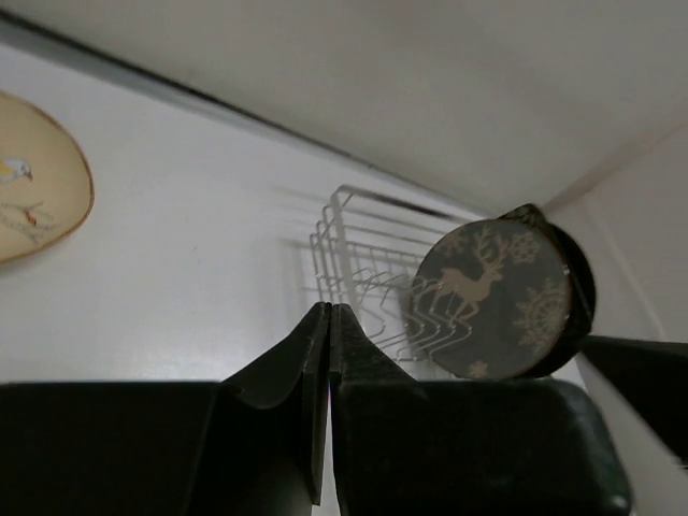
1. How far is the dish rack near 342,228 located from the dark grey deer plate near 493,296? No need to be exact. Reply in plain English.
In the real scene, the dish rack near 342,228 and the dark grey deer plate near 493,296 are separated by 216 millimetres, point to point.
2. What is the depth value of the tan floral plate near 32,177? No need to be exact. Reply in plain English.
In this image, the depth of the tan floral plate near 32,177 is roughly 400 millimetres.
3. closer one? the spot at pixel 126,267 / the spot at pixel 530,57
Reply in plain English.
In this photo, of the spot at pixel 126,267 and the spot at pixel 530,57, the one closer to the camera is the spot at pixel 126,267.
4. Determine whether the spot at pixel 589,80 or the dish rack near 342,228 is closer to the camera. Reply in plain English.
The nearer to the camera, of the spot at pixel 589,80 and the dish rack near 342,228, is the dish rack near 342,228.
